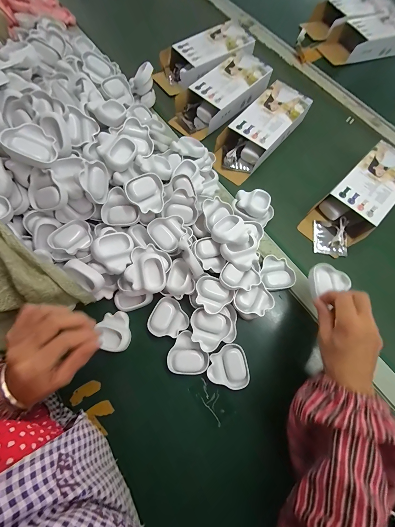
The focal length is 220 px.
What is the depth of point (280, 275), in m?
0.396
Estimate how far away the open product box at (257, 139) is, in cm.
48.9
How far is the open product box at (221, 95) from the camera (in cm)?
52.7
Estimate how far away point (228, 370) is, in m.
0.339
